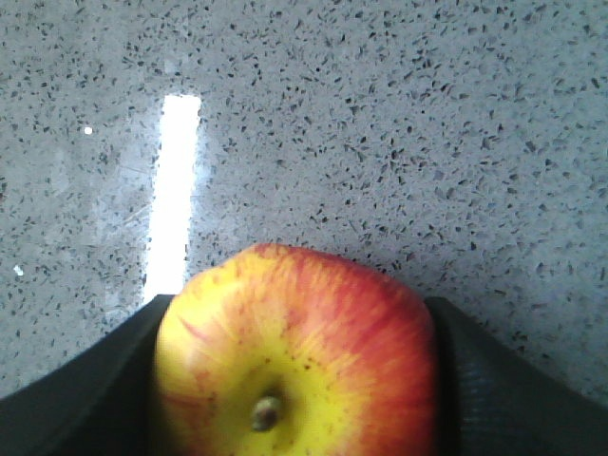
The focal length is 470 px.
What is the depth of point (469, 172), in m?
0.151
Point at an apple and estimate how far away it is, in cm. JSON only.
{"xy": [294, 351], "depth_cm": 9.1}
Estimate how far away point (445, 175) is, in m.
0.153
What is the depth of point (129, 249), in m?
0.172
